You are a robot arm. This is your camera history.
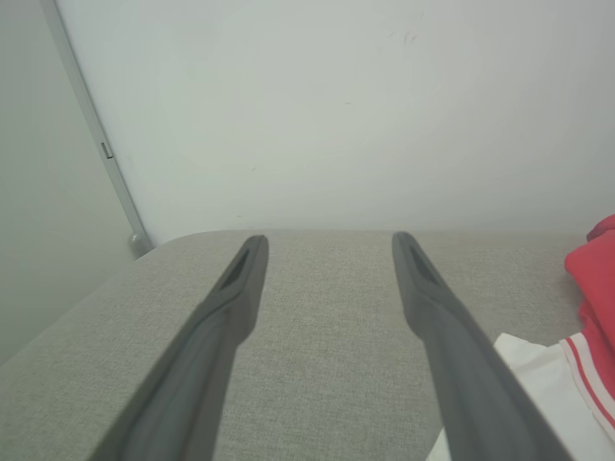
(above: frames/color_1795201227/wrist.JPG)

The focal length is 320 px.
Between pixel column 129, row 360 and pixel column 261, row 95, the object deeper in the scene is pixel column 261, row 95.
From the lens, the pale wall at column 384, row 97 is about 0.532 m away.
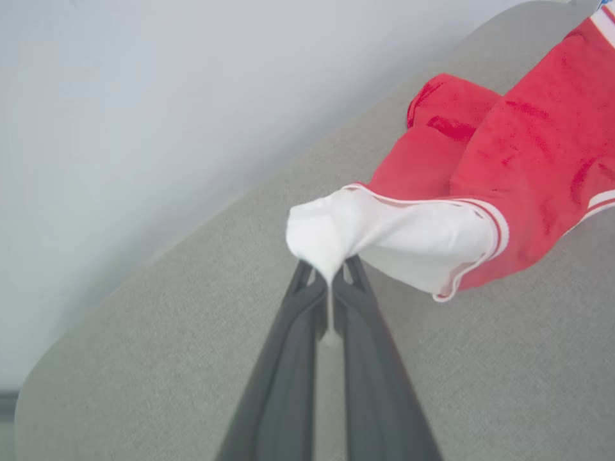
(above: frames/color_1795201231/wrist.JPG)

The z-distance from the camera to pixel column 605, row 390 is 0.263 m.
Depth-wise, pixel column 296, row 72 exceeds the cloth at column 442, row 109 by 0.141 m.
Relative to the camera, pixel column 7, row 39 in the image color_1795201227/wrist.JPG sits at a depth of 0.550 m.
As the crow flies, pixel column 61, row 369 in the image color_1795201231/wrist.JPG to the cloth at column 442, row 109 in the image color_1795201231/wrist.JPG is 0.627 m.
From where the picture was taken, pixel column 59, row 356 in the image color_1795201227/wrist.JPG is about 0.324 m away.
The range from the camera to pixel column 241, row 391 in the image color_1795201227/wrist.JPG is 0.245 m.
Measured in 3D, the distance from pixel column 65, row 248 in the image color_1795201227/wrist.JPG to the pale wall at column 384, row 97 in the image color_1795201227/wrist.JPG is 0.698 m.
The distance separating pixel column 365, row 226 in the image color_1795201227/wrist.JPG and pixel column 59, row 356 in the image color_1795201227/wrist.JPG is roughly 0.512 m.
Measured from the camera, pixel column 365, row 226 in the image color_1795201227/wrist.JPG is 0.661 m away.
